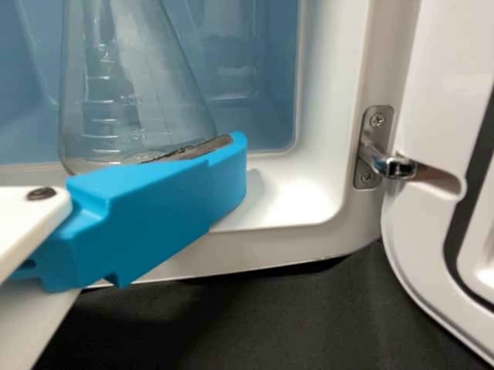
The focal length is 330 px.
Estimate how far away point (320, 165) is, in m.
0.167
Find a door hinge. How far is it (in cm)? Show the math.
Position in the image: (374, 165)
Opposite edges: (385, 105), (385, 177)
Apparent size = 177 - 105 = 72 px
True size ≈ 2.7 cm
Distance = focal length * true size / apparent size = 330 * 2.7 / 72 = 12.4 cm
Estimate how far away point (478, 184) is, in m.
0.101
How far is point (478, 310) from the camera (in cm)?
10.9
